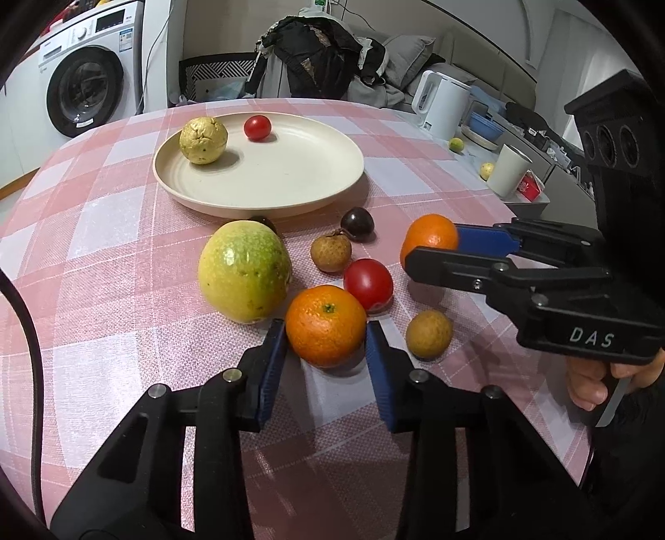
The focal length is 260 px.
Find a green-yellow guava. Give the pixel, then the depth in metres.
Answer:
[244,272], 0.107 metres

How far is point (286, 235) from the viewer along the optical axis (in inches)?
7.11

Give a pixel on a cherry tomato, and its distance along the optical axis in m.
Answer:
[368,283], 0.137 m

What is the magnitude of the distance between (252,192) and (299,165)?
66mm

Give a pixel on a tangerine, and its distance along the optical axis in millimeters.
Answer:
(326, 326), 108 millimeters

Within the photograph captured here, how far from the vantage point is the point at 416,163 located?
30.9 centimetres

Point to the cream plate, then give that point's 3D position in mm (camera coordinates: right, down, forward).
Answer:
(291,175), at (-32, -78, 226)

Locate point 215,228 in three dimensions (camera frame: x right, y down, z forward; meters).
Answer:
(-0.079, -0.023, 0.172)

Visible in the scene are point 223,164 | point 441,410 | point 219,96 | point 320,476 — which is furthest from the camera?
point 219,96

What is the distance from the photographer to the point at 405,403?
6.9 cm

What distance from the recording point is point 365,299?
137 millimetres

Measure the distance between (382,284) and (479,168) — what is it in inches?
27.84

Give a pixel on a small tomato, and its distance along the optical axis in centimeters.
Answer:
(257, 128), 24.6 centimeters

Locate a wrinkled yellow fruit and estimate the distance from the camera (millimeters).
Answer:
[204,140], 185 millimeters

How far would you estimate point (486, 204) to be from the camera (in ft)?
0.932

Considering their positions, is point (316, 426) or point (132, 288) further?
point (132, 288)

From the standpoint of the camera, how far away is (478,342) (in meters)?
0.149

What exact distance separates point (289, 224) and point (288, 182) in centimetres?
5.2

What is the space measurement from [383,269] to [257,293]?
7.2 centimetres

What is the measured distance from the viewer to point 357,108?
1.445 feet

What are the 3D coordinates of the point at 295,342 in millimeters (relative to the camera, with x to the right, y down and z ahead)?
(-14, 37, 112)

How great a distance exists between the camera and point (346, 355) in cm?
11.0

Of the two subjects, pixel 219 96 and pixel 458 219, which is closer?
pixel 458 219
